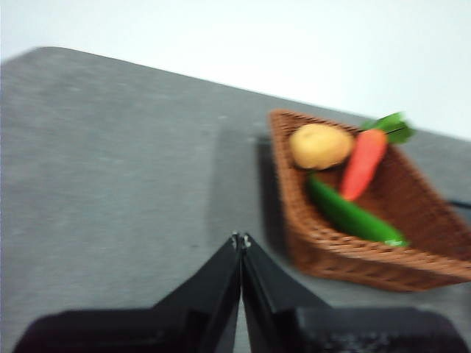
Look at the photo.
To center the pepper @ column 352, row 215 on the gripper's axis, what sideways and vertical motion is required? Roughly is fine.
To line the gripper up with the pepper @ column 352, row 215 in its own frame, it should move 0.11 m to the right and 0.09 m down.

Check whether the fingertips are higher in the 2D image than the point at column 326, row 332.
Yes.

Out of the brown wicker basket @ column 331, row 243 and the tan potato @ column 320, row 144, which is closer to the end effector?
Looks like the brown wicker basket.

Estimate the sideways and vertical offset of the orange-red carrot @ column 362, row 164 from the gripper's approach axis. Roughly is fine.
You'd move 0.16 m to the right and 0.06 m down.

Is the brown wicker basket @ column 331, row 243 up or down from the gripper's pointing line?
Move down.

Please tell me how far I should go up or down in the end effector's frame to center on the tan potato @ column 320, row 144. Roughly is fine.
The gripper's vertical error to the tan potato @ column 320, row 144, expressed in its own frame, is 0.04 m down.

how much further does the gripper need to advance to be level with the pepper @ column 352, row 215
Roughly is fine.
0.19 m forward.

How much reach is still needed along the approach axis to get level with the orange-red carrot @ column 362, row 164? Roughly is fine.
0.29 m forward.

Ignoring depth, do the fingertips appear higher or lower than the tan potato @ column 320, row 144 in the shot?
In the shot, the fingertips appear lower than the tan potato @ column 320, row 144.

